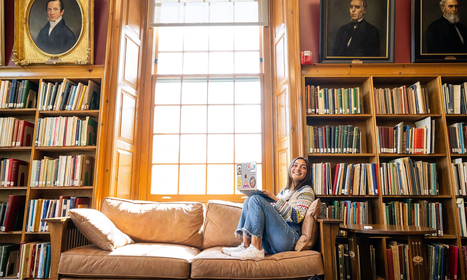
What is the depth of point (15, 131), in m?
3.215
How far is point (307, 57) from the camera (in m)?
3.174
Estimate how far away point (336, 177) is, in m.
3.025
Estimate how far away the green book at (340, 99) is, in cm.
316.4
